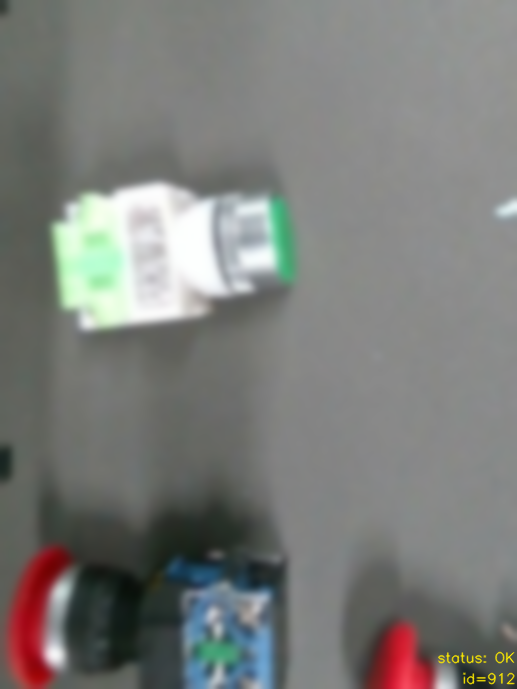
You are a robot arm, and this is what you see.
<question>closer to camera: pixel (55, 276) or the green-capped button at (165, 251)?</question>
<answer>The green-capped button at (165, 251)</answer>
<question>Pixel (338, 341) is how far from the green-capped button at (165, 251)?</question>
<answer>56 mm</answer>
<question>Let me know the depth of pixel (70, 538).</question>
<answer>236 mm</answer>
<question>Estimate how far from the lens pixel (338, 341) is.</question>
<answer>210 mm</answer>
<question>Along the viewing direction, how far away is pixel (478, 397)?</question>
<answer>203 mm</answer>
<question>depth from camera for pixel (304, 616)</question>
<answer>220 mm</answer>
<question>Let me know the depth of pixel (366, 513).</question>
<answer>213 mm</answer>
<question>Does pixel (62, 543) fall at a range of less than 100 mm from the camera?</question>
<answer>No</answer>
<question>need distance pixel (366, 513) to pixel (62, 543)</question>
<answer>97 mm</answer>
